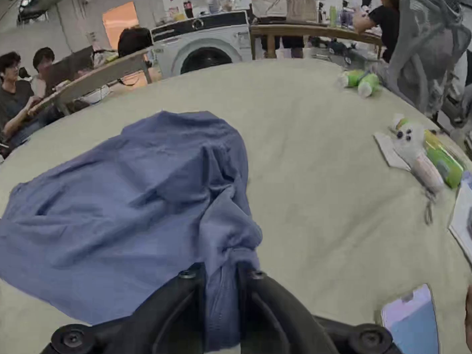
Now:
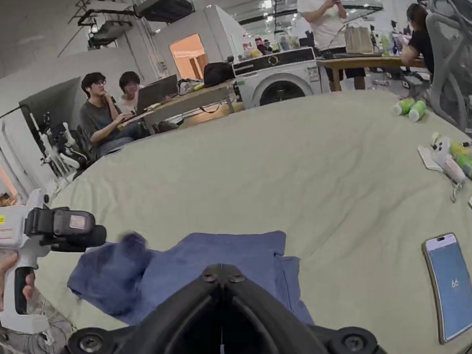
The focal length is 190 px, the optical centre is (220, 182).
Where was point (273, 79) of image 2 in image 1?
[197, 45]
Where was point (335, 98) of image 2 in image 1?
[265, 65]
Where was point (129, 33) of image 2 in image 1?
[60, 4]
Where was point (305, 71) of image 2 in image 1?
[234, 36]
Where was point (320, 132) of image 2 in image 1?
[234, 106]
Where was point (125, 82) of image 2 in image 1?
[39, 60]
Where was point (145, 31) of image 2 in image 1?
[77, 1]
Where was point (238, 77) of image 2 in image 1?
[156, 43]
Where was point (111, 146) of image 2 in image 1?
[24, 135]
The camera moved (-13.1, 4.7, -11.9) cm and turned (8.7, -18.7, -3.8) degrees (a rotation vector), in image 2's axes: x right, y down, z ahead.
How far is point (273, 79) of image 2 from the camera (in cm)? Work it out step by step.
In image 1: (197, 45)
Lens distortion: too large to triangulate
Estimated depth ≈ 115.4 cm
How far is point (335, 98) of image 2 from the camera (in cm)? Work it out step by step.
In image 1: (265, 65)
Lens distortion: too large to triangulate
Estimated depth ≈ 75.6 cm
